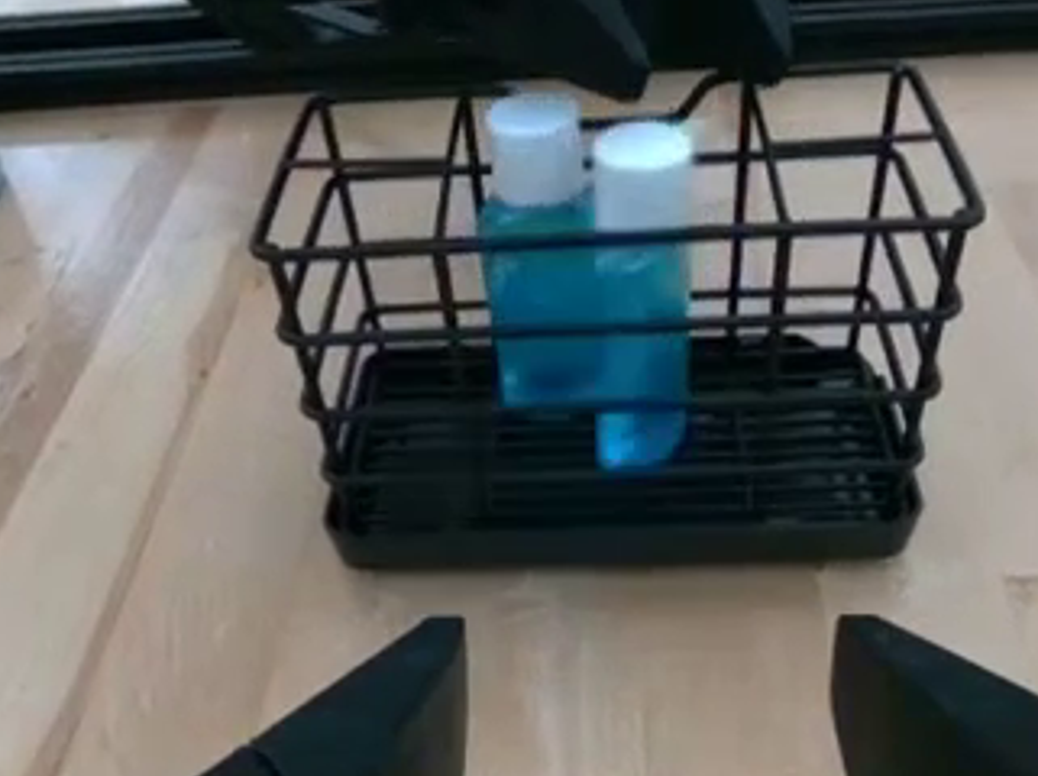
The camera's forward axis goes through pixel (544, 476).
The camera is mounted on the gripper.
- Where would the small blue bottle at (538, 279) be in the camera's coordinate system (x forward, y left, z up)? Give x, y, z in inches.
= (9.4, 0.1, 1.8)
